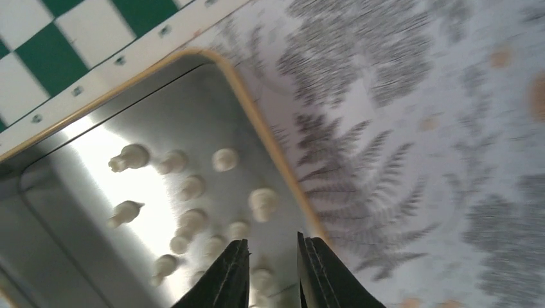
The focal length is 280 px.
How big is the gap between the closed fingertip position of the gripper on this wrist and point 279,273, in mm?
141

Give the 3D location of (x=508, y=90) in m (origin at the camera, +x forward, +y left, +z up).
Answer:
(0.201, -0.172, 0.049)

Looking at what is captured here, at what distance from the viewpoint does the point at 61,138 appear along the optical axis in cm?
19.6

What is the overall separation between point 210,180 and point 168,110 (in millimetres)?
58

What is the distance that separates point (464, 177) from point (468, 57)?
0.090m

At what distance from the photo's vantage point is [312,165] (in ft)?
0.684

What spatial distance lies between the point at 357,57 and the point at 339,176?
8.7 centimetres

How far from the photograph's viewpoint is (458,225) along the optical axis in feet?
0.730

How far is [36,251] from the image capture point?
0.689 feet

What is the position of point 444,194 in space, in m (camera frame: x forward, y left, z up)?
(0.217, -0.135, -0.030)

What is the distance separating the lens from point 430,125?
0.672 feet

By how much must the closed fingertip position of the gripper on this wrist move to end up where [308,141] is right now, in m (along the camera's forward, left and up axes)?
(0.109, -0.024, 0.045)

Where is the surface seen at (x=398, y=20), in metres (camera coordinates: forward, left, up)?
(0.189, -0.086, 0.094)

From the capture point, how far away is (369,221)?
22.0cm

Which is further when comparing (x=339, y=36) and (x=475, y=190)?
(x=475, y=190)

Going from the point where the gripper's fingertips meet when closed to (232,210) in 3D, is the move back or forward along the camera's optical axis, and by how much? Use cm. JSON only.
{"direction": "forward", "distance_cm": 11.5}

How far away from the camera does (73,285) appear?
217 mm

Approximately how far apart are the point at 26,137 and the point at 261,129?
0.554ft

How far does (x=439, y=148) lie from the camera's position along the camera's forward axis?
0.209 metres

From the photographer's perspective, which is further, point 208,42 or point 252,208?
point 252,208

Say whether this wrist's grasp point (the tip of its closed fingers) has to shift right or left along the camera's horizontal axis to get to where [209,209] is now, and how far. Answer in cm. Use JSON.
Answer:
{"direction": "left", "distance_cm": 5.0}

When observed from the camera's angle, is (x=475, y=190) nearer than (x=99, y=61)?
No

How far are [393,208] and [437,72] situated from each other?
0.349 ft

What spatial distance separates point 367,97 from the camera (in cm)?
19.9

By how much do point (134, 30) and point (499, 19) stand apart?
0.823 ft
